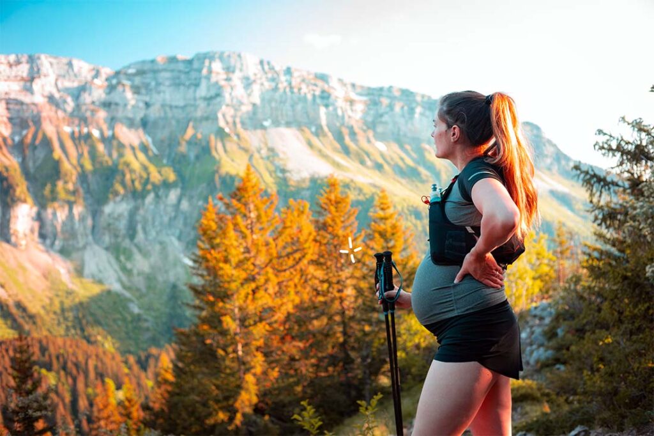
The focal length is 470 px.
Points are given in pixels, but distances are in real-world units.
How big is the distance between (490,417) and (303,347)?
1970cm

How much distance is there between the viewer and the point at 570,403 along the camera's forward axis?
8.74 metres

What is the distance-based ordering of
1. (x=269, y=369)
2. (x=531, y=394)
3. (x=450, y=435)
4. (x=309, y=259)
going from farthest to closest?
1. (x=309, y=259)
2. (x=269, y=369)
3. (x=531, y=394)
4. (x=450, y=435)

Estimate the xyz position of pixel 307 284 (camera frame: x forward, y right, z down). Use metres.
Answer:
(25.30, -1.05, 3.57)

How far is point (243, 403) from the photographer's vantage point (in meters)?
17.9

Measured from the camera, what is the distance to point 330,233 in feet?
77.7

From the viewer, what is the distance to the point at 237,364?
60.8 ft

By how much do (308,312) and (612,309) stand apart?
49.9 ft

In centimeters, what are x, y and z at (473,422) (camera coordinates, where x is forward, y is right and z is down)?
(265, 83, 116)

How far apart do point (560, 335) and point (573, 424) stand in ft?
38.0

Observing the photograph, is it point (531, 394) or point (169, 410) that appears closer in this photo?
point (531, 394)

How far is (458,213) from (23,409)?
1188 cm

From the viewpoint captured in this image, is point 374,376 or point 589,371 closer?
point 589,371

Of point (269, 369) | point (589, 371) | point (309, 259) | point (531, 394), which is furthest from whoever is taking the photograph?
point (309, 259)

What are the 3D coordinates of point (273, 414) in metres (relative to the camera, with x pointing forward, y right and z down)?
(20.59, -2.37, 8.62)

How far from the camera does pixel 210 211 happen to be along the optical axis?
23547 mm

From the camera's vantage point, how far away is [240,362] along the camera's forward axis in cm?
1906

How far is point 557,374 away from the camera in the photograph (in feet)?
32.9

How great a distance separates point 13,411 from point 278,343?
39.0ft

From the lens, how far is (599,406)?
6.34 metres

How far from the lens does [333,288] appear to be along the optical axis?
22281 millimetres

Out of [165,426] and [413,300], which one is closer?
[413,300]

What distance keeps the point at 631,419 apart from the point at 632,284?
247 cm
